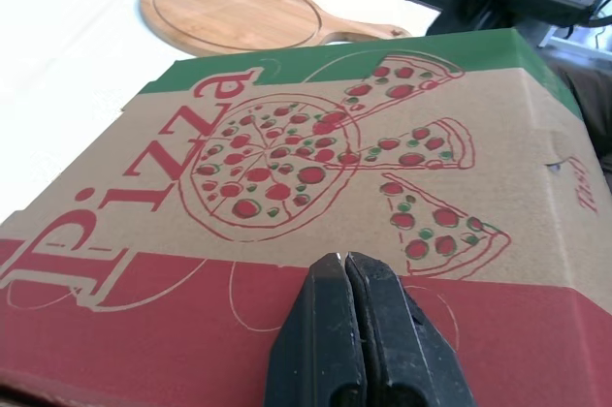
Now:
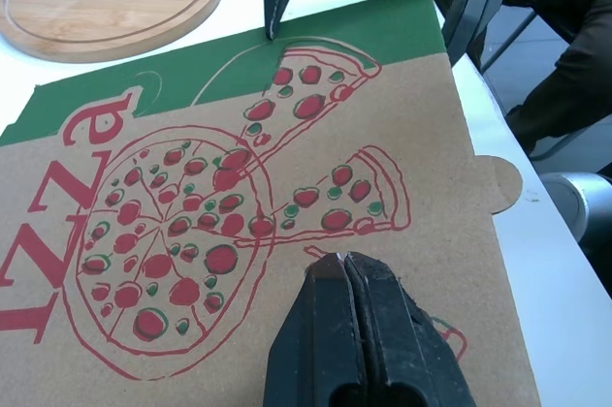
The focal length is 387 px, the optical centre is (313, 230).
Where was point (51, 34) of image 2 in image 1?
[184, 28]
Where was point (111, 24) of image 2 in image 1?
[233, 37]
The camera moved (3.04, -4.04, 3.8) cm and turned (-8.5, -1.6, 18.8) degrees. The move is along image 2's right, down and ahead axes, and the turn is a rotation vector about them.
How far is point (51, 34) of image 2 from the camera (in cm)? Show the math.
Match in image 1: (184, 28)
Lens distortion: small
Corrected for the turn = (184, 28) rotated by (8.5, 1.6, -18.8) degrees = (113, 9)
Disparity in x = 113 − 51 = 62 px
Pixels from centre = 113 − 313 = -200 px
Depth = (focal length × move right − pixels from centre × move ahead) ÷ disparity = (387 × 3.04 − (-200) × 3.8) ÷ 62 = (1176.48 − (-760)) ÷ 62 = 1936.48 ÷ 62 = 31.2 cm
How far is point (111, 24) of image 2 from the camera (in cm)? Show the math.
Match in image 1: (233, 37)
Lens distortion: small
Corrected for the turn = (233, 37) rotated by (8.5, 1.6, -18.8) degrees = (166, 1)
Disparity in x = 166 − 111 = 55 px
Pixels from centre = 166 − 313 = -147 px
Depth = (focal length × move right − pixels from centre × move ahead) ÷ disparity = (387 × 3.04 − (-147) × 3.8) ÷ 55 = (1176.48 − (-558.6)) ÷ 55 = 1735.08 ÷ 55 = 31.5 cm
